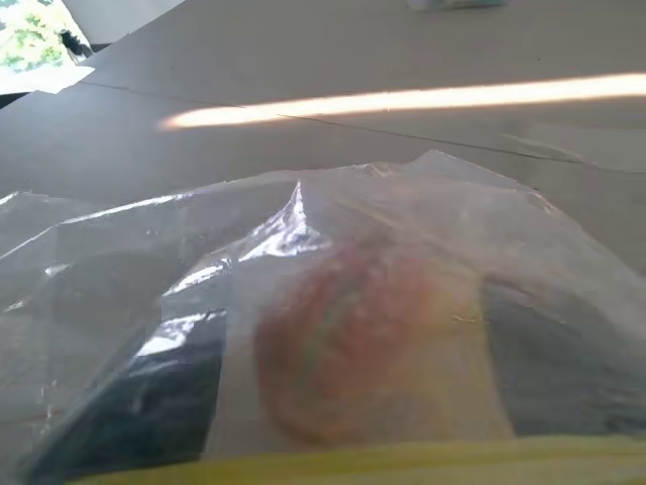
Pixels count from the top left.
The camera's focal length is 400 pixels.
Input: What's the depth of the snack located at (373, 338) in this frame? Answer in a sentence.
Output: It's 135 mm away.
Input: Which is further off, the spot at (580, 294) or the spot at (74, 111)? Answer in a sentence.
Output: The spot at (74, 111) is further away.
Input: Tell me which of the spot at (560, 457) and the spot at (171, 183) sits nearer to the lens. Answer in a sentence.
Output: I'd say the spot at (560, 457).
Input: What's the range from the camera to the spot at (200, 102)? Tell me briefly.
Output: Maybe 363 mm.
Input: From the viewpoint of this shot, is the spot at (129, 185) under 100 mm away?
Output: no
